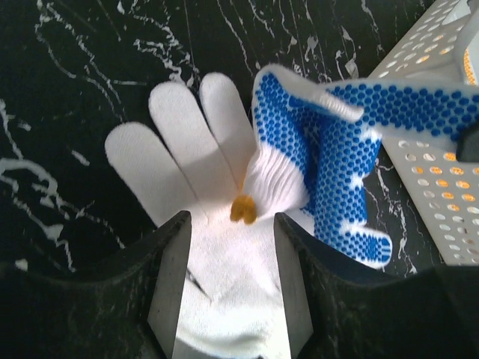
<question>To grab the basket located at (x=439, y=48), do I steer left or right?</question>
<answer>right</answer>
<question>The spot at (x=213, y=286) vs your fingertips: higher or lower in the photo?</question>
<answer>lower</answer>
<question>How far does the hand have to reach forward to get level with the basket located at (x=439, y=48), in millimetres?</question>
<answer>~112 millimetres</answer>
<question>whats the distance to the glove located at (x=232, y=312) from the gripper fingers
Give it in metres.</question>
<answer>~0.075 metres</answer>
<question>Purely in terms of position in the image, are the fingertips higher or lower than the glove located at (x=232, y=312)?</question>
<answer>higher</answer>
